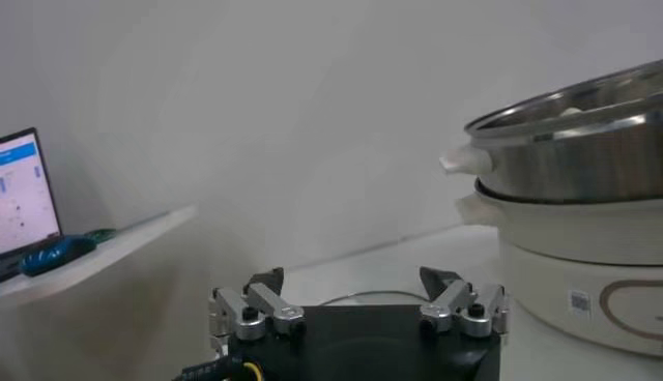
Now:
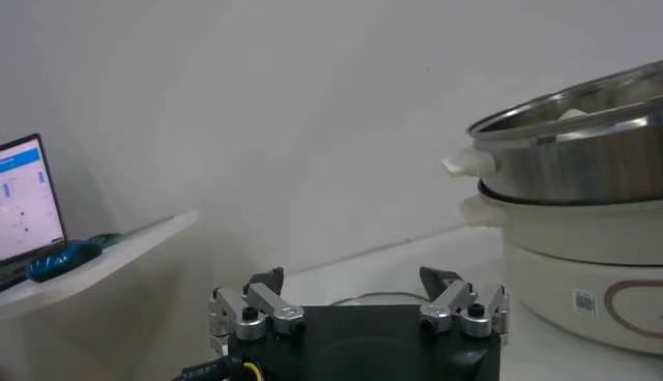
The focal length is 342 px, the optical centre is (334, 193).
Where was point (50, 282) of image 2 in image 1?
[42, 276]
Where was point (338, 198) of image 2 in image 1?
[335, 196]
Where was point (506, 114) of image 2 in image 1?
[504, 112]
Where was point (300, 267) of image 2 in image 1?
[296, 264]
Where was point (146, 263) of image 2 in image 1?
[142, 259]
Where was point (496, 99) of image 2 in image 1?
[495, 98]
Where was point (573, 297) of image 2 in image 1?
[569, 297]
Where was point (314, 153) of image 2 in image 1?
[312, 151]
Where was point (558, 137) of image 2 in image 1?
[556, 134]
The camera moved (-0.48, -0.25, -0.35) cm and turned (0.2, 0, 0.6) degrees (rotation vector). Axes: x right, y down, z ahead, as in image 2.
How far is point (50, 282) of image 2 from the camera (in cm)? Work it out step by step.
In image 1: (42, 276)
Lens distortion: small
Corrected for the turn = (42, 276) rotated by (-0.2, 0, -0.6) degrees = (43, 280)
Shift in x = 43 - 50 = -7 px, too small to triangulate
Depth ≈ 39.8 cm
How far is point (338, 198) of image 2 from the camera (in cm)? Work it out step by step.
In image 1: (335, 196)
Lens distortion: small
Corrected for the turn = (335, 196) rotated by (-0.2, 0, -0.6) degrees = (335, 197)
Shift in x = 335 - 338 = -3 px, too small to triangulate
Depth ≈ 72.8 cm
